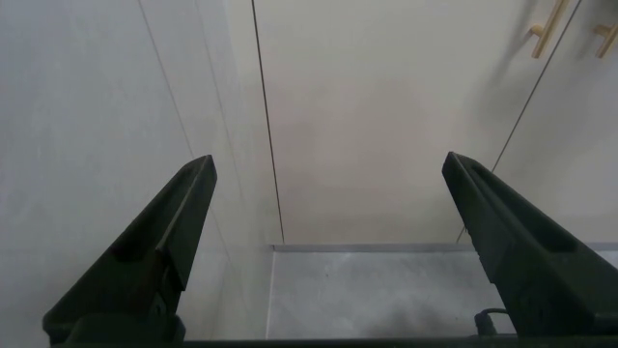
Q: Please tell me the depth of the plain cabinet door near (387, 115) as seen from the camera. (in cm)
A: Roughly 47.2 centimetres.
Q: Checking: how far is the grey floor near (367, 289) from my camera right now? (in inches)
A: Roughly 29.4 inches.
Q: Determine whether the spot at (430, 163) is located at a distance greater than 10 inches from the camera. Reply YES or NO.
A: YES.
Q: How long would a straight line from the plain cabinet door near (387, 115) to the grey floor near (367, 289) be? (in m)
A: Roughly 0.452 metres.
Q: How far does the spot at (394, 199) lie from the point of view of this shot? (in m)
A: Roughly 0.603 metres.
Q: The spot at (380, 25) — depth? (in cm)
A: Roughly 38.2 centimetres.
